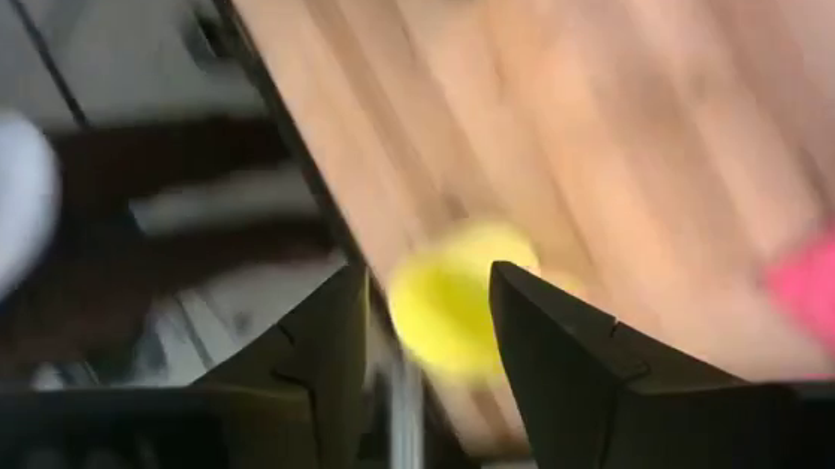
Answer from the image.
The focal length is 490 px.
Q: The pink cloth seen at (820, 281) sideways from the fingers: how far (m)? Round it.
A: Right: 0.24 m
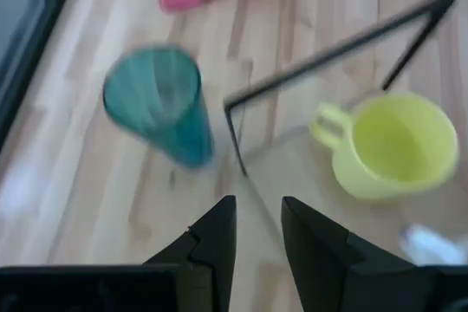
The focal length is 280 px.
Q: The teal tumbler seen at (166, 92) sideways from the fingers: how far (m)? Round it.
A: Left: 0.08 m
